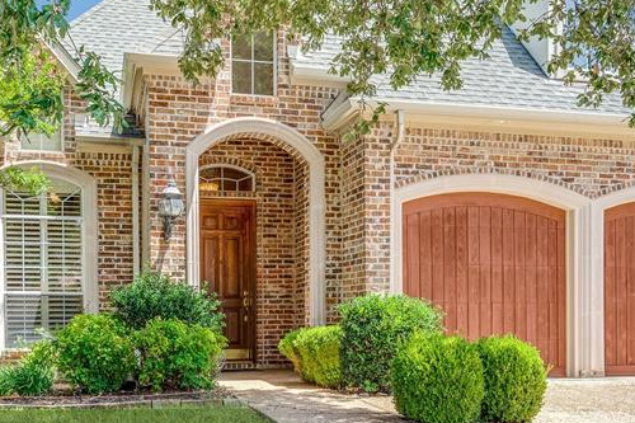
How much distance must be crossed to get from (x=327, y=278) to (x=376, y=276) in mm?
1078

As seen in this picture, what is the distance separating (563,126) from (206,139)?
465 cm

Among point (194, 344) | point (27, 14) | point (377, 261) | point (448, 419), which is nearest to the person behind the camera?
point (27, 14)

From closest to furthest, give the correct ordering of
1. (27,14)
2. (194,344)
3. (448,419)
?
1. (27,14)
2. (448,419)
3. (194,344)

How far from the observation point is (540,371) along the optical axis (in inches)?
246

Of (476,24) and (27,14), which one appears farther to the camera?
(476,24)

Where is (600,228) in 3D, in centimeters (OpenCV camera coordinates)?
(379, 23, 971)

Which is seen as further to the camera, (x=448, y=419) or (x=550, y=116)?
(x=550, y=116)

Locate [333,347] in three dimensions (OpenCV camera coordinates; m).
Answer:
(0.18, 1.58, 8.22)

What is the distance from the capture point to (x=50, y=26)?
4.50 meters

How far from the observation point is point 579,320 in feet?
31.7

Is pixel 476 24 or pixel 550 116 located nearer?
pixel 476 24

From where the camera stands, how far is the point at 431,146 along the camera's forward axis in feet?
30.2

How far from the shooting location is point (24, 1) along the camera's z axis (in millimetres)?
3991

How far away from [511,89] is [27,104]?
728 centimetres

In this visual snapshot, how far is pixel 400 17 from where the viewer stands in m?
5.98

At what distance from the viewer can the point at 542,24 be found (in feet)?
21.9

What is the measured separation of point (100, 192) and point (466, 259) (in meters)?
5.19

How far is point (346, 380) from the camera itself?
812 centimetres

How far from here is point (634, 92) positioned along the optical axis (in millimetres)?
6671

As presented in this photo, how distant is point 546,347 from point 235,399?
468cm

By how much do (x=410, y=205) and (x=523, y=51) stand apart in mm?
3602

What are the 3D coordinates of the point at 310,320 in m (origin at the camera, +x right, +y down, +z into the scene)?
(-0.10, 1.47, 9.52)
